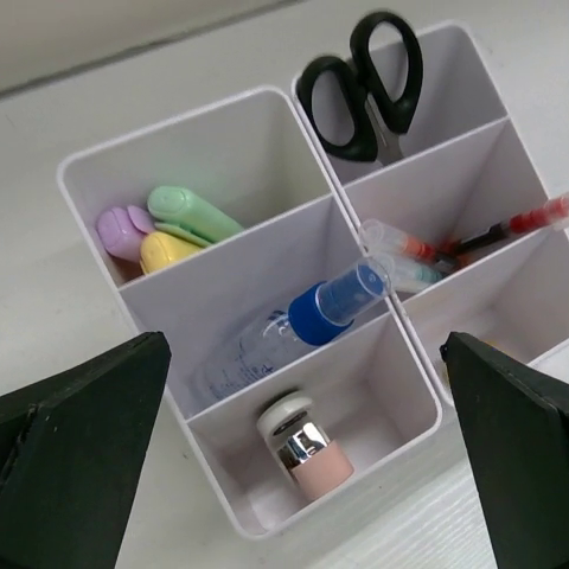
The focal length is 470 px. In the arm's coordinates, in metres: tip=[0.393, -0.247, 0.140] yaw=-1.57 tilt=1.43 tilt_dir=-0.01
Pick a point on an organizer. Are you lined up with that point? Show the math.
Organizer: at (245, 151)
Where the gripper would land, going straight down: (308, 401)
Gap right in the image ≈ -0.028 m
Gap up in the image ≈ 0.098 m
Image right, in the arm's axes = (cos(yaw), sin(yaw)) = (cos(-1.57), sin(-1.57)) = (0.001, -1.000)
Image up, in the arm's axes = (-sin(yaw), cos(yaw)) = (1.000, 0.001)
Move = gap right · image right + gap up · image up = -0.028 · (0.001, -1.000) + 0.098 · (1.000, 0.001) = (0.098, 0.028) m
Target = tip + move = (0.393, -0.247) + (0.098, 0.028) = (0.491, -0.219) m
Length of the move = √(0.098² + 0.028²) = 0.102 m
Lined up (within 0.02 m)? 0.102 ≥ 0.02, so no
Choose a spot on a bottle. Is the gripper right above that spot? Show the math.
Bottle: at (277, 338)
Where the gripper would land, going straight down: (308, 401)
Gap right in the image ≈ -0.013 m
Gap up in the image ≈ 0.023 m
Image right, in the arm's axes = (cos(yaw), sin(yaw)) = (cos(-1.57), sin(-1.57)) = (0.001, -1.000)
Image up, in the arm's axes = (-sin(yaw), cos(yaw)) = (1.000, 0.001)
Move = gap right · image right + gap up · image up = -0.013 · (0.001, -1.000) + 0.023 · (1.000, 0.001) = (0.023, 0.013) m
Target = tip + move = (0.393, -0.247) + (0.023, 0.013) = (0.416, -0.234) m
Length of the move = √(0.023² + 0.013²) = 0.026 m
Lined up (within 0.02 m)? 0.026 ≥ 0.02, so no
